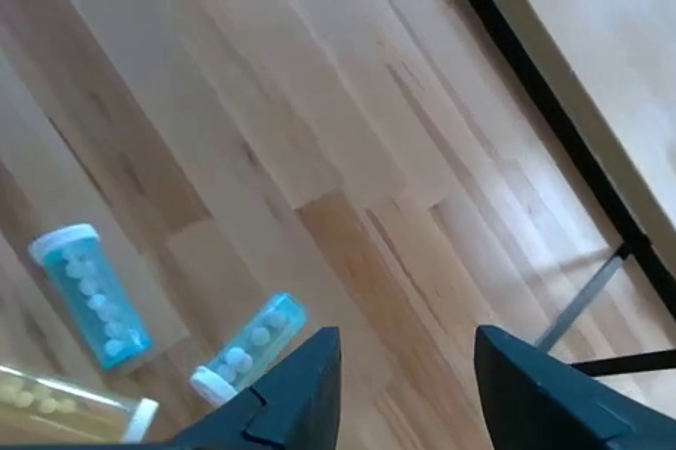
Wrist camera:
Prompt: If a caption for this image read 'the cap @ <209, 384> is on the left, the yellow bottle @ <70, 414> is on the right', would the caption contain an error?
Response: yes

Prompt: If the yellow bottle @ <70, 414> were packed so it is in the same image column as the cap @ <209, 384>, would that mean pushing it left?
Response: no

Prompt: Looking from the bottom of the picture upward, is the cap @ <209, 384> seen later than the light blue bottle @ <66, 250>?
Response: no

